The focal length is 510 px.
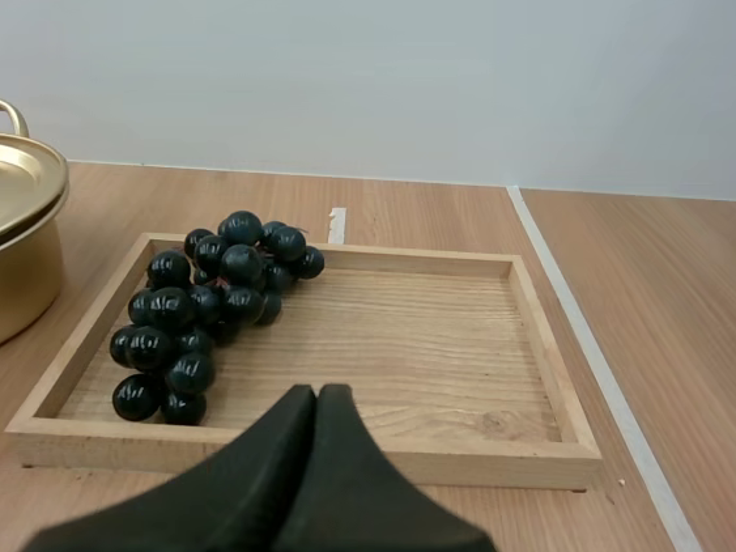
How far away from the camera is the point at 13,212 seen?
262 millimetres

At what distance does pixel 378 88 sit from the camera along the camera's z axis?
1.425 feet

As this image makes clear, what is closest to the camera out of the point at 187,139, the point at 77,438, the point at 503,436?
the point at 77,438

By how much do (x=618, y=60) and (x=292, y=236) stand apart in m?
0.33

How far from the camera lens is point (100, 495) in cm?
22.3

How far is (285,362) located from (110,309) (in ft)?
0.35

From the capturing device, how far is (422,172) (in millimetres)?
483

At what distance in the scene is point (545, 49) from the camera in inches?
16.31

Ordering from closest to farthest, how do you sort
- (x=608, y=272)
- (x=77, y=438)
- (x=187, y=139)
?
(x=77, y=438), (x=608, y=272), (x=187, y=139)

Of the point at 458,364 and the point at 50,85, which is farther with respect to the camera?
the point at 50,85

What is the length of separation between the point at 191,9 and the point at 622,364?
1.334ft

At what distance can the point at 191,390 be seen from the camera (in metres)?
0.23

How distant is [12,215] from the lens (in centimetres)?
25.8

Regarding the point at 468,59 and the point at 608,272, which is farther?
the point at 468,59

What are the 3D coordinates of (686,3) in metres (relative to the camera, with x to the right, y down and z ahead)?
(0.254, -0.218, 0.392)

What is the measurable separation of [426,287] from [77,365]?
8.22 inches

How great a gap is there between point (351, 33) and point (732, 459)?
1.263ft

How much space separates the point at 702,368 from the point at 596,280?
0.09 m

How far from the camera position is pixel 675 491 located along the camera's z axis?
9.39 inches

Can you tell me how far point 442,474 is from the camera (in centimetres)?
23.0

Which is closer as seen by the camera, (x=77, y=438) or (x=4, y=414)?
(x=77, y=438)

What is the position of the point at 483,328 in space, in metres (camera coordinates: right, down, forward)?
(0.071, 0.033, 0.312)

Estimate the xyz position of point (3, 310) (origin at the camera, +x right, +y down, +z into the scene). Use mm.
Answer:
(-198, 19, 276)
